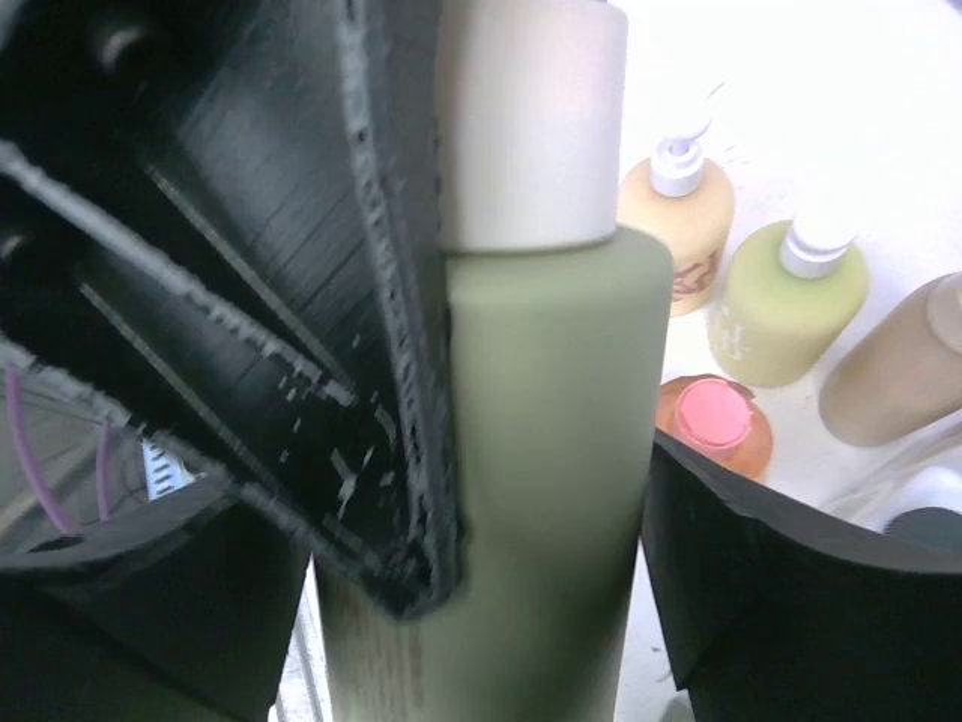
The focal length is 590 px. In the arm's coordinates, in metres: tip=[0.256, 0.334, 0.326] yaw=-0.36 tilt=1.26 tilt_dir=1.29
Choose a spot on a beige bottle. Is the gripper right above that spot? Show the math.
Beige bottle: pixel (896, 384)
Going straight down, the gripper lands at: (477, 434)
Offset right in the image ≈ 0.187 m
Offset up in the image ≈ 0.070 m
Image right, in the arm's axes = (cos(yaw), sin(yaw)) = (cos(-0.36), sin(-0.36)) = (0.936, -0.352)
Image up, in the arm's axes = (-sin(yaw), cos(yaw)) = (0.352, 0.936)
Move = offset right × image right + offset up × image up = 0.187 × (0.936, -0.352) + 0.070 × (0.352, 0.936) = (0.200, 0.000) m
Goal = tip + move = (0.256, 0.334) + (0.200, 0.000) = (0.456, 0.334) m
Length of the move = √(0.200² + 0.000²) = 0.200 m
Lined up (within 0.02 m)? 0.200 ≥ 0.02, so no
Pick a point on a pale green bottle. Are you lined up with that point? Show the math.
Pale green bottle: pixel (559, 294)
Going straight down, the gripper lands at: (477, 434)
Offset right in the image ≈ 0.030 m
Offset up in the image ≈ 0.001 m
Image right, in the arm's axes = (cos(yaw), sin(yaw)) = (cos(-0.36), sin(-0.36)) = (0.936, -0.352)
Image up, in the arm's axes = (-sin(yaw), cos(yaw)) = (0.352, 0.936)
Move = offset right × image right + offset up × image up = 0.030 × (0.936, -0.352) + 0.001 × (0.352, 0.936) = (0.028, -0.010) m
Goal = tip + move = (0.256, 0.334) + (0.028, -0.010) = (0.284, 0.324) m
Length of the move = √(0.028² + (-0.010)²) = 0.030 m
Lined up (within 0.02 m)? 0.030 ≥ 0.02, so no
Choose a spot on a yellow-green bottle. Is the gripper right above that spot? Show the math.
Yellow-green bottle: pixel (797, 285)
Going straight down, the gripper lands at: (477, 434)
Offset right in the image ≈ 0.138 m
Offset up in the image ≈ 0.122 m
Image right, in the arm's axes = (cos(yaw), sin(yaw)) = (cos(-0.36), sin(-0.36)) = (0.936, -0.352)
Image up, in the arm's axes = (-sin(yaw), cos(yaw)) = (0.352, 0.936)
Move = offset right × image right + offset up × image up = 0.138 × (0.936, -0.352) + 0.122 × (0.352, 0.936) = (0.172, 0.066) m
Goal = tip + move = (0.256, 0.334) + (0.172, 0.066) = (0.428, 0.400) m
Length of the move = √(0.172² + 0.066²) = 0.184 m
Lined up (within 0.02 m)? 0.184 ≥ 0.02, so no
